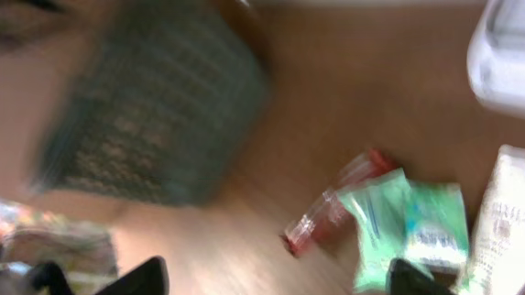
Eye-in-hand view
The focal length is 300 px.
**In gripper-forward terms, how far away is the teal packet located at (436, 248) from the tips? Answer in meters.**
Approximately 0.136 metres.

**In the left-right direction, how far is the teal packet located at (436, 248) from the fingers? Answer in meters.**
Right by 0.141 metres.

